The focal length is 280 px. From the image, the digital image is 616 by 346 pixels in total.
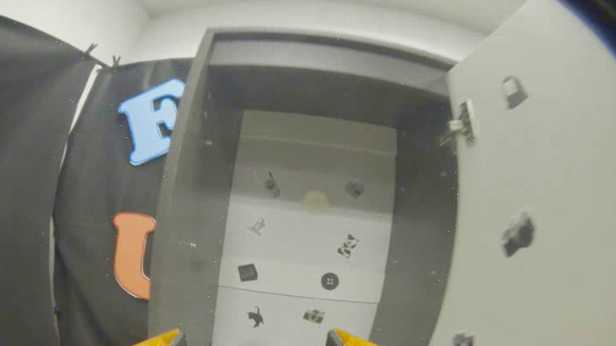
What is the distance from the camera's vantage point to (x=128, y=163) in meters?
0.781

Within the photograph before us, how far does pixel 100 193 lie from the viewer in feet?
2.397

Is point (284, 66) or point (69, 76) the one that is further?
point (69, 76)

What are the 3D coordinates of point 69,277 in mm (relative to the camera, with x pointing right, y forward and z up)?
(-772, 618, -349)

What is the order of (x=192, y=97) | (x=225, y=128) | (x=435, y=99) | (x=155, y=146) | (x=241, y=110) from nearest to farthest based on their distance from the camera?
(x=192, y=97), (x=435, y=99), (x=225, y=128), (x=241, y=110), (x=155, y=146)

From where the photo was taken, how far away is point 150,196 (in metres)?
0.754

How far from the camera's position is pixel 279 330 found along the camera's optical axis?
50.1 cm

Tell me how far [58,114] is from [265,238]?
0.900 m

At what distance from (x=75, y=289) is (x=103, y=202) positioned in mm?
356

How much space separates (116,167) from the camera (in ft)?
2.527

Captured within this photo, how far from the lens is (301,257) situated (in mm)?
551

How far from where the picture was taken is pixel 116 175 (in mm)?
761

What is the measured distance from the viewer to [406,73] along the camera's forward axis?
0.372m

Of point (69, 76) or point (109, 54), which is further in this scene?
point (109, 54)

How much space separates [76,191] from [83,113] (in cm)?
36.5

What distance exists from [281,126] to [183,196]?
36.8 centimetres

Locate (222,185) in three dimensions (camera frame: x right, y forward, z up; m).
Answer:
(-0.154, 0.499, -0.024)

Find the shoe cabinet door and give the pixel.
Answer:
[549, 240]
